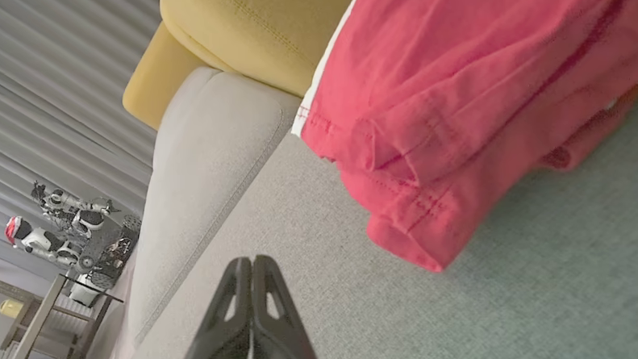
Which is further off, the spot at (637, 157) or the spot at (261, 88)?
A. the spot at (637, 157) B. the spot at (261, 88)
B
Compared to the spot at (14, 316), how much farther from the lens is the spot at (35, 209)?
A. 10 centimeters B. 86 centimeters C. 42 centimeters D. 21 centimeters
B
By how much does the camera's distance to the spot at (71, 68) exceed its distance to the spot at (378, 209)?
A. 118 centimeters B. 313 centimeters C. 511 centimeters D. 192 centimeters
B
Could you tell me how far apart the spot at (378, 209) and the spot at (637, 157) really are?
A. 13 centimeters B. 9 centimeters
B
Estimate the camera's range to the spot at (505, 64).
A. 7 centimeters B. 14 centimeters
B
